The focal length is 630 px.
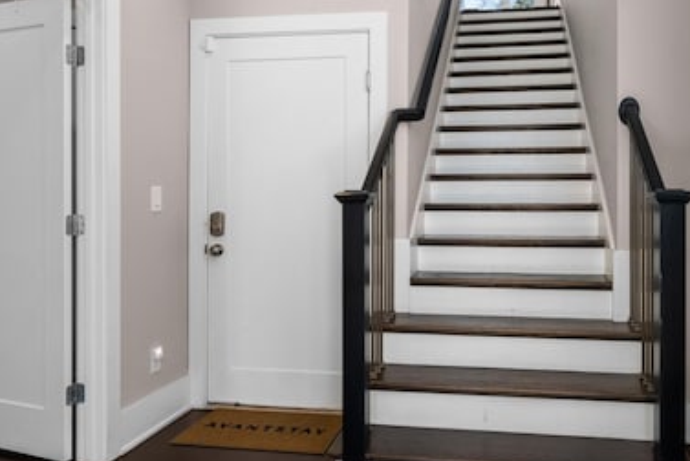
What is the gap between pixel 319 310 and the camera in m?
3.44

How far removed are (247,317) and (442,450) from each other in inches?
58.6

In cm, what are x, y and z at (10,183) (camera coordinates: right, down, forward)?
(-150, -22, 301)

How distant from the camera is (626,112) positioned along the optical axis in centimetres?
278

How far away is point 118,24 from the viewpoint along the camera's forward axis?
2.88 meters

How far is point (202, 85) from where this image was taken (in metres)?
3.50

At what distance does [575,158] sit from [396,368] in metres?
1.83

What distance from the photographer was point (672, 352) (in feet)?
7.10

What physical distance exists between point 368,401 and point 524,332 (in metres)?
0.73

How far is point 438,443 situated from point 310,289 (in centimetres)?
123

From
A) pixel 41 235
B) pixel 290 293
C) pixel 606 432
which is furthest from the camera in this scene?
pixel 290 293

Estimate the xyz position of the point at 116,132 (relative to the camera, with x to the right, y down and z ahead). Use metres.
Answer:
(-1.00, -0.44, 2.89)

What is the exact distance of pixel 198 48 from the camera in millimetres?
3483

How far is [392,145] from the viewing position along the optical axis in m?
3.16

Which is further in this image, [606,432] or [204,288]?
[204,288]

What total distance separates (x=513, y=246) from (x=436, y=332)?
738 mm

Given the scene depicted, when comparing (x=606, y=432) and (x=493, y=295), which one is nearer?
(x=606, y=432)

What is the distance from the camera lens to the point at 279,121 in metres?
3.45

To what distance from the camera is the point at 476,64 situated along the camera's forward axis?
5.00m

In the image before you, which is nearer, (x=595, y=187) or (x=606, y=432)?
(x=606, y=432)

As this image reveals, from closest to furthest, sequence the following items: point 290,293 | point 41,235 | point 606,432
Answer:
point 606,432 → point 41,235 → point 290,293

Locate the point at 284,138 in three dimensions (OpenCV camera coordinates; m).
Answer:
(-0.32, -0.50, 3.44)

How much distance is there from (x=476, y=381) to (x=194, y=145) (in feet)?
6.50
